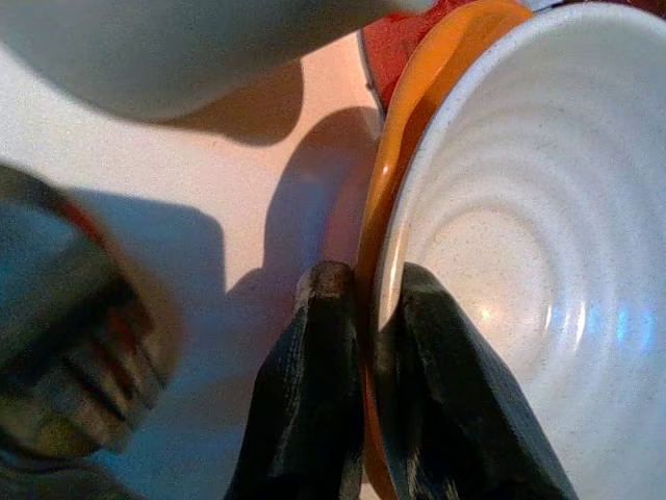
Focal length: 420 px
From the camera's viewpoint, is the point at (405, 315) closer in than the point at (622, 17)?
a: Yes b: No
a

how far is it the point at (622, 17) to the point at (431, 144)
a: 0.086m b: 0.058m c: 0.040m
b

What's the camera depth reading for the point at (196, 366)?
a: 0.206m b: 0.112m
b

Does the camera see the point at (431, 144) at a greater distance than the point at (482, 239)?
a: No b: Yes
a

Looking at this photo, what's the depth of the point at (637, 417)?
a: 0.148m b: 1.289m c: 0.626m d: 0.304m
a

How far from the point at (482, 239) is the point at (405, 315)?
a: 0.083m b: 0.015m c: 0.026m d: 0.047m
a

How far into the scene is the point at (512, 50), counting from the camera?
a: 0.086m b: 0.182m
a

